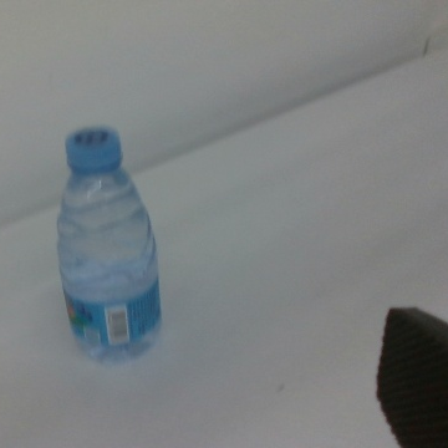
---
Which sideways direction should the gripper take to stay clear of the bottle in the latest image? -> Right
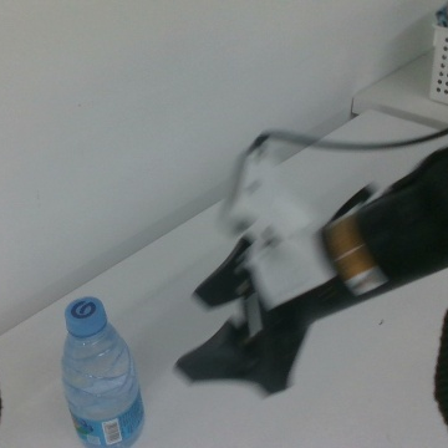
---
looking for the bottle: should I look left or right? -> Left
